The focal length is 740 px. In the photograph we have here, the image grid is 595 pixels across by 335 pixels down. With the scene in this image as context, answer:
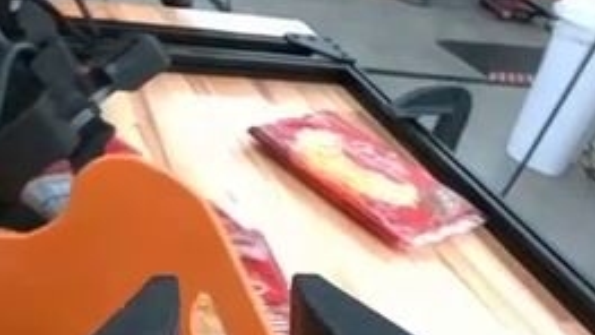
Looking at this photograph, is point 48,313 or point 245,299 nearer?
point 245,299

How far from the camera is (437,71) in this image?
3.638 meters

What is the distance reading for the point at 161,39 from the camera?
733 millimetres

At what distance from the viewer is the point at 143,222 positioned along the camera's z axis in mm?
296

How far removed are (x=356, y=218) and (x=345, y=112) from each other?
0.189 m

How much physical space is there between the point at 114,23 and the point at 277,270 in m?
0.383

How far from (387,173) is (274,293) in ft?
0.692

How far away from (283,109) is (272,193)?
0.155 metres

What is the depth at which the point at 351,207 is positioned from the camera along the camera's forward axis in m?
0.557

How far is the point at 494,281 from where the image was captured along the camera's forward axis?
0.543 m

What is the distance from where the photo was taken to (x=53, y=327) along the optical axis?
1.050ft

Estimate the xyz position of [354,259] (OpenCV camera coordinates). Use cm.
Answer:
(3.6, 6.3, 51.5)

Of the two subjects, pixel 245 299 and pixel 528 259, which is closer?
pixel 245 299

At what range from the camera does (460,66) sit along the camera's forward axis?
379.8 cm

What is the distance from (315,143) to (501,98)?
120.59 inches

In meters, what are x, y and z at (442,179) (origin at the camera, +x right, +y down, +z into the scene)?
(0.120, 0.011, 0.655)

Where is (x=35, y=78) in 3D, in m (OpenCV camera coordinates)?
(-0.118, -0.040, 0.314)

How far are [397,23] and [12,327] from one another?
156.65 inches

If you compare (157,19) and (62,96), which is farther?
(157,19)

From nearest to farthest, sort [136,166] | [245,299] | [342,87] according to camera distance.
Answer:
[245,299], [136,166], [342,87]

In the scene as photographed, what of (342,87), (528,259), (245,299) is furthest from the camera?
(342,87)

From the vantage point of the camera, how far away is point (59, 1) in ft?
2.376

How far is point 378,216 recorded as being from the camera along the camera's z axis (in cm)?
54.7
